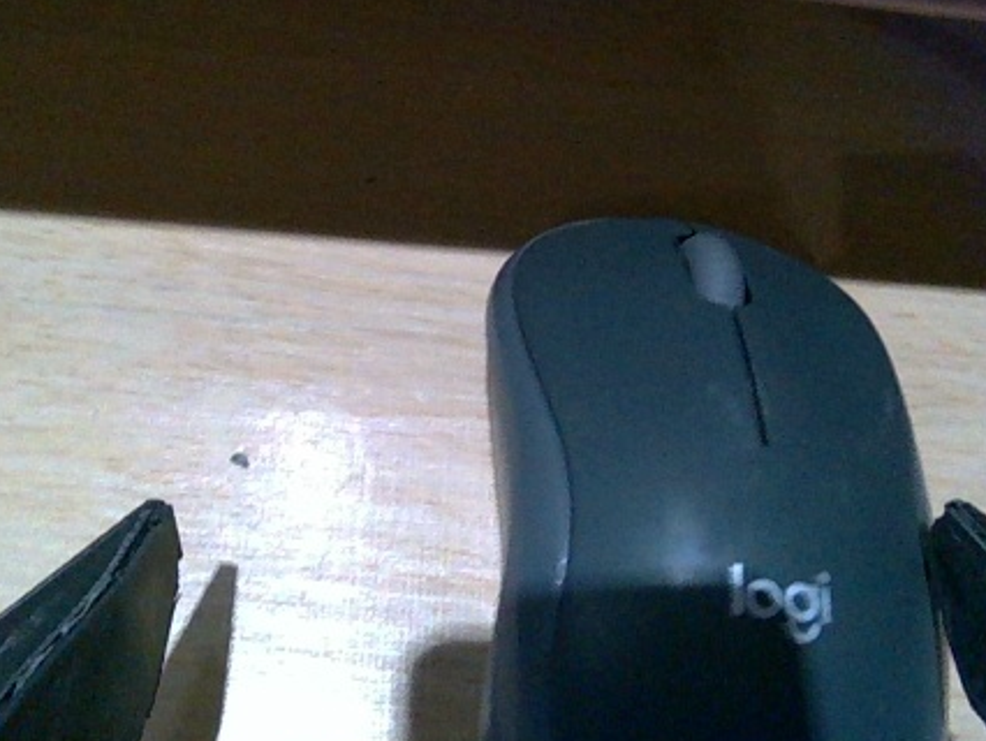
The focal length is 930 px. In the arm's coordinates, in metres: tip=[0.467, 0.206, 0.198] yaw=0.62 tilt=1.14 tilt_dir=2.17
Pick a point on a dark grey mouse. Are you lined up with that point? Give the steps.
Dark grey mouse: pixel (711, 531)
Spot straight below the gripper: (539, 549)
Error right in the picture ≈ 0.018 m
Error up in the picture ≈ 0.002 m
Picture right, in the arm's axes = (cos(yaw), sin(yaw)) = (cos(0.62), sin(0.62)) = (0.814, 0.581)
Picture up, in the arm's axes = (-sin(yaw), cos(yaw)) = (-0.581, 0.814)
Move = error right × picture right + error up × picture up = 0.018 × (0.814, 0.581) + 0.002 × (-0.581, 0.814) = (0.013, 0.012) m
Goal = tip + move = (0.467, 0.206) + (0.013, 0.012) = (0.480, 0.218) m
Length of the move = √(0.013² + 0.012²) = 0.018 m
Lined up (within 0.02 m)? 0.018 < 0.02, so yes
